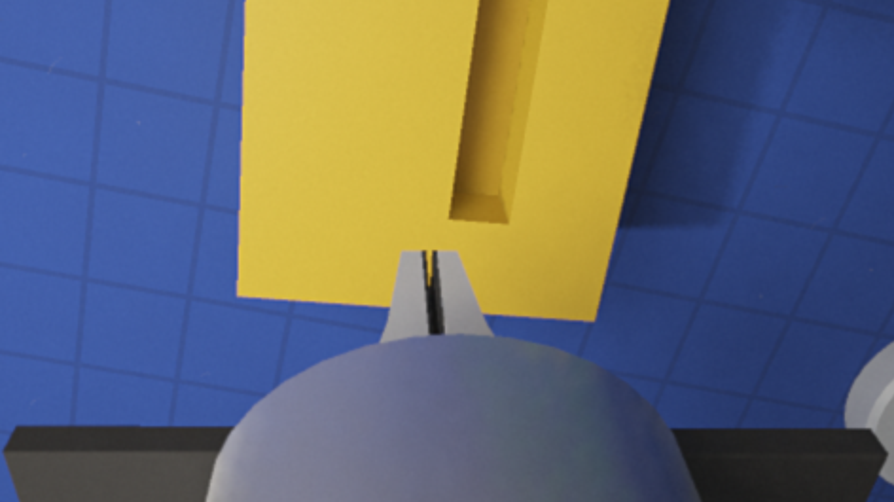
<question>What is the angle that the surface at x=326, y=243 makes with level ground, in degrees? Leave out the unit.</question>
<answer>0</answer>
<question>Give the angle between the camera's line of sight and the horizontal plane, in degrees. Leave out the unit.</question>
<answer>63</answer>
